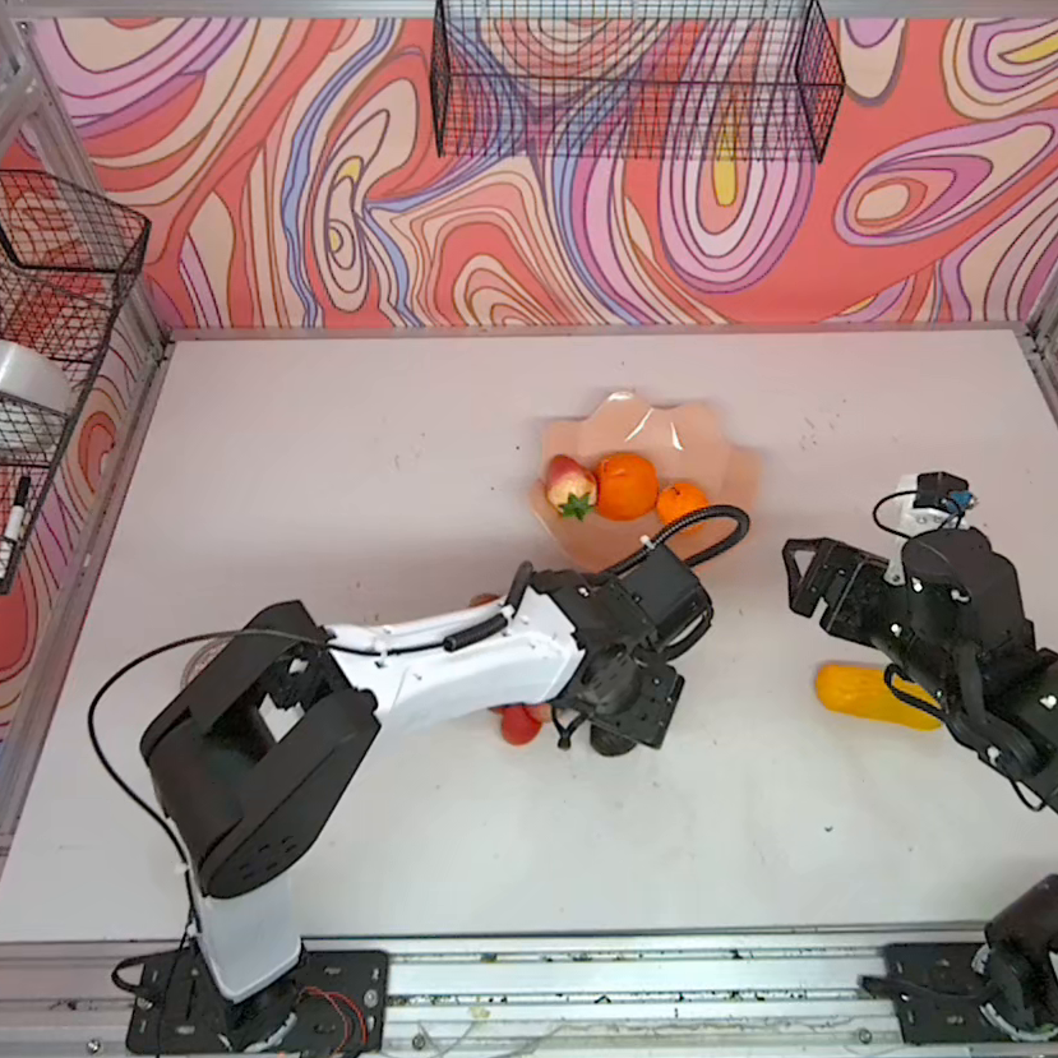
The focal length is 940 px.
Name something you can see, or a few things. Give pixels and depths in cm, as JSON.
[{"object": "red yellow fake strawberry", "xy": [568, 486], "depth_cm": 99.0}, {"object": "aluminium front rail", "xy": [714, 1001], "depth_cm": 76.0}]
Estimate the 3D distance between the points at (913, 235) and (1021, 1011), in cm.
84.5
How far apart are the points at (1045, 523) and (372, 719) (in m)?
0.87
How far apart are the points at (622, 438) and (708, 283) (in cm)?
27.4
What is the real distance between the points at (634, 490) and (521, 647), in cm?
44.7
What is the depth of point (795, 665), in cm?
93.4
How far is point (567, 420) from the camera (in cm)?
108.9
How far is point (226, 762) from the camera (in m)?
0.48
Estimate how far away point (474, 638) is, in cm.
55.6
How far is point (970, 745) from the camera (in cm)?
58.5
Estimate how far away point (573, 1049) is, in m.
0.73
